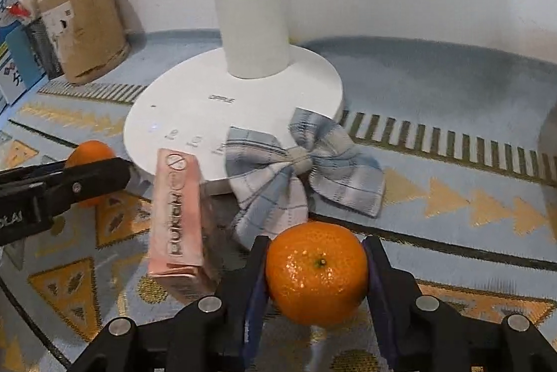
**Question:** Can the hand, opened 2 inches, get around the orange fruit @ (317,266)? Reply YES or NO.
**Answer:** YES

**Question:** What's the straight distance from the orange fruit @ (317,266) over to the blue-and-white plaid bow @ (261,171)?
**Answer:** approximately 2.5 inches

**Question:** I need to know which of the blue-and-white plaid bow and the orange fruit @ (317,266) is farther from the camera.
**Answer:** the blue-and-white plaid bow

